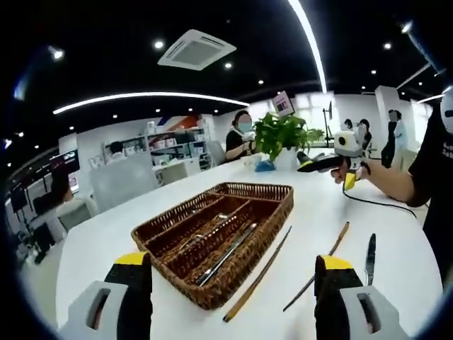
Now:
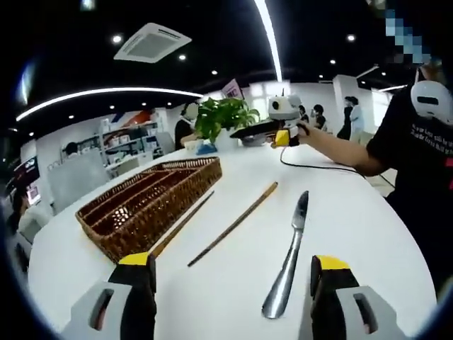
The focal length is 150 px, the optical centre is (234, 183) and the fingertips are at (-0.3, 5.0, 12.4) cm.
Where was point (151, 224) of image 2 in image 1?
[244, 269]
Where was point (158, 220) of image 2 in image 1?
[248, 263]
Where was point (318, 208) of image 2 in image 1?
[382, 253]
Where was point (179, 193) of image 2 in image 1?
[266, 232]
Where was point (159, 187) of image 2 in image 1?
[235, 217]
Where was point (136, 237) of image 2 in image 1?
[229, 284]
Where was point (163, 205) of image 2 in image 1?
[255, 248]
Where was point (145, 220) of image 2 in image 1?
[240, 267]
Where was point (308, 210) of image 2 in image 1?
[375, 253]
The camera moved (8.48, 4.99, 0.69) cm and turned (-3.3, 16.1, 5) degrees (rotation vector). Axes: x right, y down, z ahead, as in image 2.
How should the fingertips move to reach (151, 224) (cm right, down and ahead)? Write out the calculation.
In image 1: (244, 269)
Lens distortion: too large to triangulate
Depth by eye ≈ 18.0 cm
Right of the camera ≈ -11.5 cm
Down from the camera ≈ 5.6 cm
From the fingertips = (right, down, depth) - fingertips = (-11.5, 5.6, 18.0) - (-0.3, 5.0, 12.4) = (-11.2, 0.6, 5.6) cm
Is that point where the fingertips would close? no
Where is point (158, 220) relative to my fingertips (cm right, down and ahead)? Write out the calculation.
In image 1: (248, 263)
Lens distortion: too large to triangulate
Depth by eye ≈ 19.2 cm
Right of the camera ≈ -11.1 cm
Down from the camera ≈ 5.4 cm
From the fingertips = (right, down, depth) - fingertips = (-11.1, 5.4, 19.2) - (-0.3, 5.0, 12.4) = (-10.8, 0.4, 6.8) cm
Is that point where the fingertips would close? no
